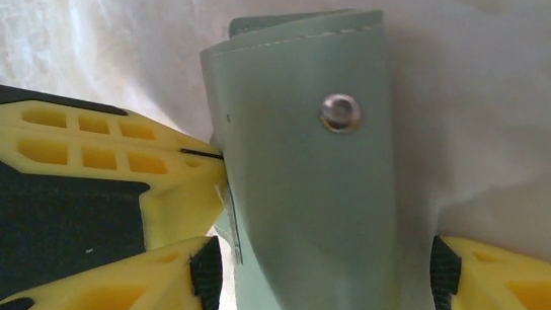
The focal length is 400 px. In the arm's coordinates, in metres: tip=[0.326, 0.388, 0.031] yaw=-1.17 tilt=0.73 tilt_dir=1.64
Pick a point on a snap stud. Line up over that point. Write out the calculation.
Snap stud: at (341, 111)
Spot straight below the gripper: (326, 256)
Error right in the picture ≈ 0.010 m
Error up in the picture ≈ 0.038 m
Picture right, in the arm's axes = (cos(yaw), sin(yaw)) = (cos(-1.17), sin(-1.17)) = (0.390, -0.921)
Picture up, in the arm's axes = (-sin(yaw), cos(yaw)) = (0.921, 0.390)
Move = error right × picture right + error up × picture up = 0.010 × (0.390, -0.921) + 0.038 × (0.921, 0.390) = (0.039, 0.006) m
Goal = tip + move = (0.326, 0.388) + (0.039, 0.006) = (0.365, 0.394) m
Length of the move = √(0.039² + 0.006²) = 0.039 m
Lined up already (within 0.02 m)? 0.039 ≥ 0.02, so no
